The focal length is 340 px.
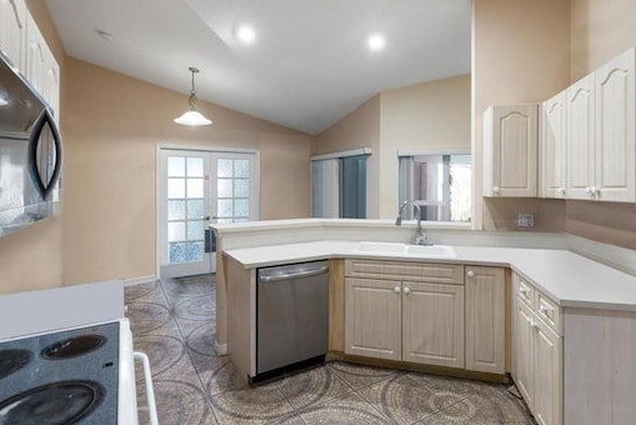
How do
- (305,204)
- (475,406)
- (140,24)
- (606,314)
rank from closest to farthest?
(606,314) → (475,406) → (140,24) → (305,204)

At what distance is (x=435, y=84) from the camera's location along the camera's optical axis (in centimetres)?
422

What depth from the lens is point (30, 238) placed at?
267cm

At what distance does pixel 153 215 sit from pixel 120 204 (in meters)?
0.43

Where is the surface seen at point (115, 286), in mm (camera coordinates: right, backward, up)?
(-1350, -2331, -491)

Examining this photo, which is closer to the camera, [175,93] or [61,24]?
[61,24]

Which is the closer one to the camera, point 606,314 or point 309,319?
point 606,314

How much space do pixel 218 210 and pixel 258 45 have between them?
9.33ft

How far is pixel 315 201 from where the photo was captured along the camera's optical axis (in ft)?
20.5

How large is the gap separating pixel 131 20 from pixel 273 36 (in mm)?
1278

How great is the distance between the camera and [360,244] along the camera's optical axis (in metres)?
2.92

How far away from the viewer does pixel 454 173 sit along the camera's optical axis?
14.0 feet

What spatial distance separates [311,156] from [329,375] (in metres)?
4.44

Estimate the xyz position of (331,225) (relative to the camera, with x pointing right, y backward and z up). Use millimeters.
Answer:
(132, -3135, -114)

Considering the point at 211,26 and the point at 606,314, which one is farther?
the point at 211,26

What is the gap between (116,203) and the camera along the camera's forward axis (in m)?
4.64

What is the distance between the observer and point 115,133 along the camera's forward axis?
457 cm

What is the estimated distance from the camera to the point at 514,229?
9.03 ft

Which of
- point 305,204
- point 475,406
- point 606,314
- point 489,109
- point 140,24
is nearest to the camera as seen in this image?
point 606,314

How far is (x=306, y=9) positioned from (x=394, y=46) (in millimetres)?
1048

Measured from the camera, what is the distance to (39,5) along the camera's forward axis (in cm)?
275

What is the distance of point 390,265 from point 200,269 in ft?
12.1

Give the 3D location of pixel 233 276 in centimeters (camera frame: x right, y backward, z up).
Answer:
(-64, -261, -48)
